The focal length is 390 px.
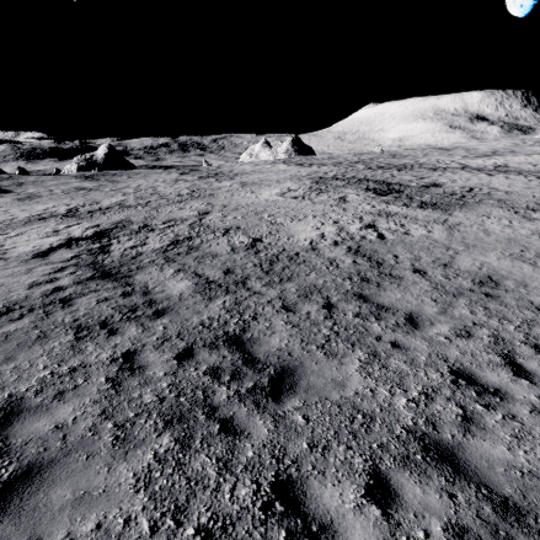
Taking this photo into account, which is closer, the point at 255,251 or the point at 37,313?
the point at 37,313

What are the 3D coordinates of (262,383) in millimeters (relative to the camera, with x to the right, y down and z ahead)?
(-138, 1876, 6322)

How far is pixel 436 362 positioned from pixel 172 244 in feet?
39.9

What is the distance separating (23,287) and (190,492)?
961cm

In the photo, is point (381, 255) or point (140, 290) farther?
point (381, 255)

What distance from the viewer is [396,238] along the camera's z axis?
1685cm

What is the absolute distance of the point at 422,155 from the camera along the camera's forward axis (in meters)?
80.0

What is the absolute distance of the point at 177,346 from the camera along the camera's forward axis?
748 cm

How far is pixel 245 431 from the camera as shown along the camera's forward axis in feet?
16.6

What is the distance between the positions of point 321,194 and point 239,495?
28.2m

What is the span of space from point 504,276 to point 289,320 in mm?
6928

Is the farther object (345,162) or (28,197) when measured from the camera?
(345,162)

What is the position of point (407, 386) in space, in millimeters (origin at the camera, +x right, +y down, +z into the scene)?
(2191, 1912, 6442)

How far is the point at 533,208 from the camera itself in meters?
22.5

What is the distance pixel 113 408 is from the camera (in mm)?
5317

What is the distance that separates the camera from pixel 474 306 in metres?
9.83

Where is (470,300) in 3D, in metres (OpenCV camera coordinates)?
(4.85, 0.82, 10.21)

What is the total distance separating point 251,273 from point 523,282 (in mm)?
7488

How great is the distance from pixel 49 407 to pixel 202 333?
3.44 m

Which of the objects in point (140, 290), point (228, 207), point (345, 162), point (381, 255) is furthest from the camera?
point (345, 162)

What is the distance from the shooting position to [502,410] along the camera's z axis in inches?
233

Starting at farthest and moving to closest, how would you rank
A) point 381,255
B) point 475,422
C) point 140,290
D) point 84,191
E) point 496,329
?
point 84,191 → point 381,255 → point 140,290 → point 496,329 → point 475,422

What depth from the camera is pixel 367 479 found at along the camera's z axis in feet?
14.4
